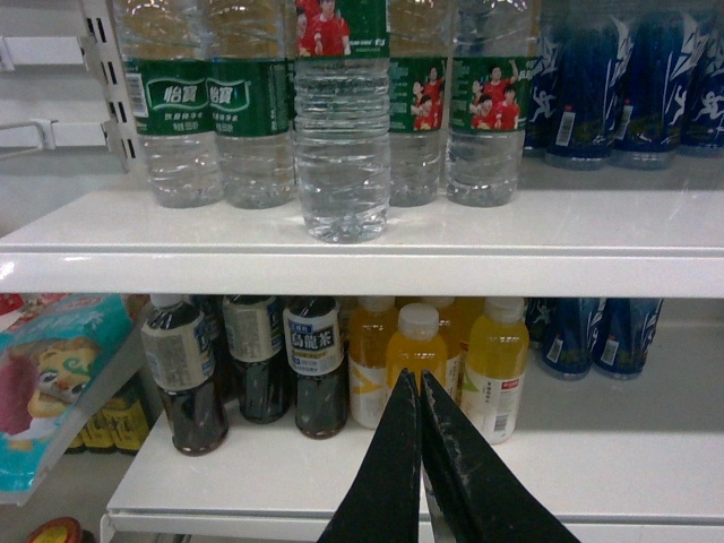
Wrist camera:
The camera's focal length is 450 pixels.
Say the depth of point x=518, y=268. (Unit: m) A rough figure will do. 0.31 meters.
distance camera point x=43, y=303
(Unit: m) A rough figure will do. 0.70 meters.
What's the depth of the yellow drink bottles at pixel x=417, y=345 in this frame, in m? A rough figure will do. 0.45 meters.
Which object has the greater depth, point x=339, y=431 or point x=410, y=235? Point x=339, y=431.
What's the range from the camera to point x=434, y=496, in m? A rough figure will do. 0.08 meters.
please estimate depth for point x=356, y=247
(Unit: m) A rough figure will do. 0.32 meters.
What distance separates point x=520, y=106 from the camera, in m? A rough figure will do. 0.35 meters.
